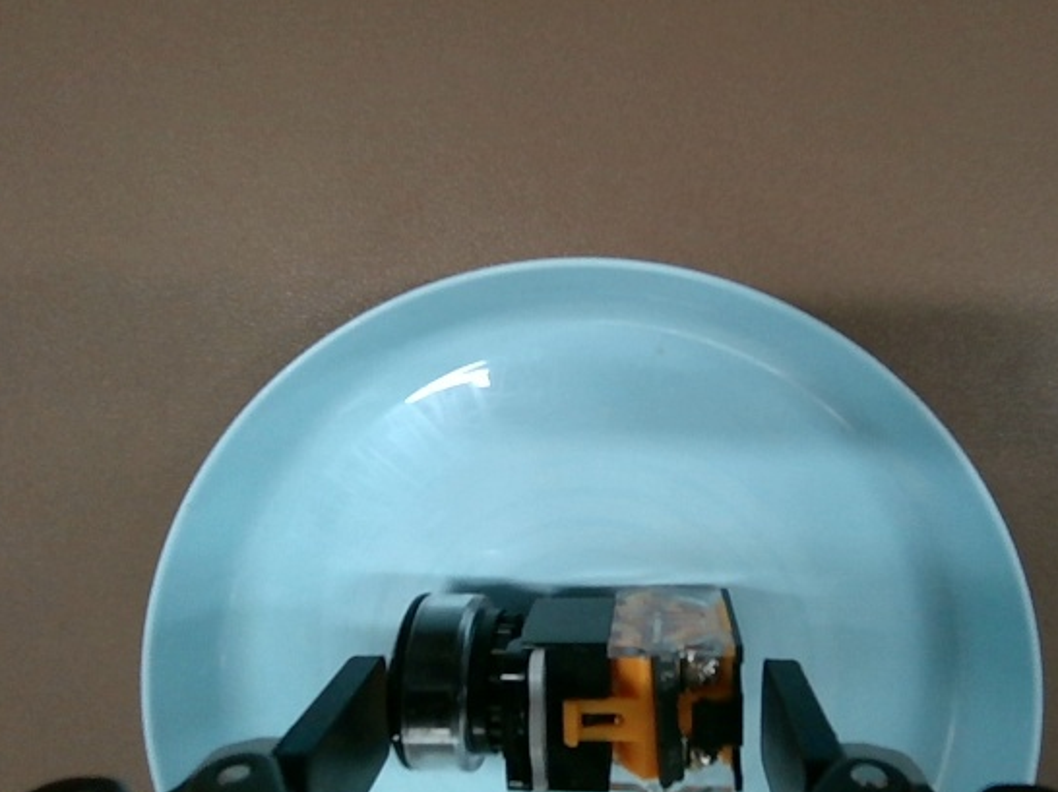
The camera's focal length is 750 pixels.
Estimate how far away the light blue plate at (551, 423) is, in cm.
15.3
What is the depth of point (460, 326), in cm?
15.4
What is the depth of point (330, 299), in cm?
16.8
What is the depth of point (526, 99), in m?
0.163
